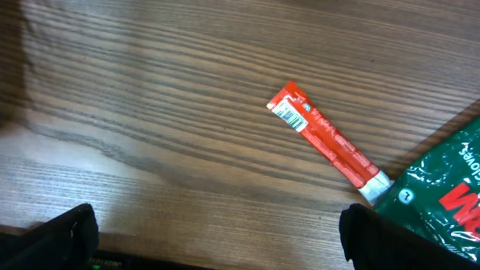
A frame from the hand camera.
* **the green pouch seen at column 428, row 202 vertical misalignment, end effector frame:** down 10.3 centimetres
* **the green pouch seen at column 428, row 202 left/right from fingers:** right 19.8 centimetres
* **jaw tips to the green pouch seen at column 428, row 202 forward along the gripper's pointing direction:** 12.1 centimetres
